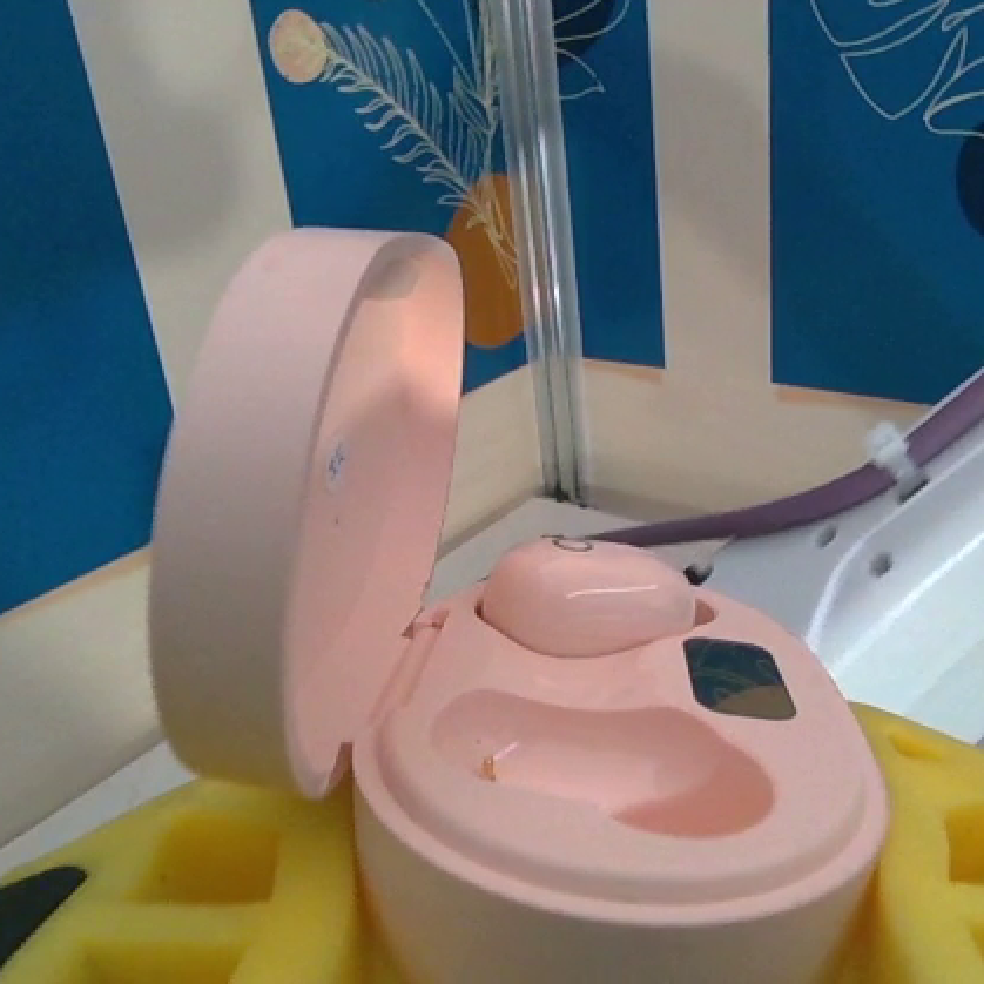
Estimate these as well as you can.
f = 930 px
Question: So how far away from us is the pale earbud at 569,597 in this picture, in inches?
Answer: 3.3

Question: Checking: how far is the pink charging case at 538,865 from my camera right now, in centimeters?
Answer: 5.3

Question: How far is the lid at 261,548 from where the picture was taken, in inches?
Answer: 2.0

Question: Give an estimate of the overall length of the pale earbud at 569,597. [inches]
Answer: 0.8

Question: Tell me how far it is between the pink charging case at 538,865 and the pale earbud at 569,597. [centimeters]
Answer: 3.3

